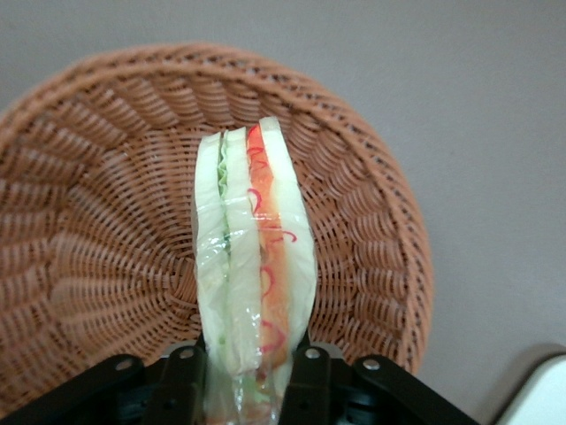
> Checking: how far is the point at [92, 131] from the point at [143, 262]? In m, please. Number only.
0.092
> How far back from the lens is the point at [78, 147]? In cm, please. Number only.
21.8
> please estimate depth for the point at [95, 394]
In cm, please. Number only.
9.6
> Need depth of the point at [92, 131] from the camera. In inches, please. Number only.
8.4
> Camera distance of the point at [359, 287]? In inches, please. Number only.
9.6
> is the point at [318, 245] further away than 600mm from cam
no
